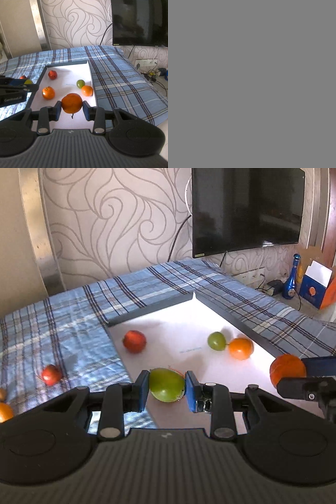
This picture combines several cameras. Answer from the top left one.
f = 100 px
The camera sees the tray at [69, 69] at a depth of 382mm.
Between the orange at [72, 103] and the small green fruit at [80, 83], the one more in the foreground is the orange.
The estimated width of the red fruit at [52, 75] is 33mm.
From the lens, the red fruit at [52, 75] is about 348mm away.
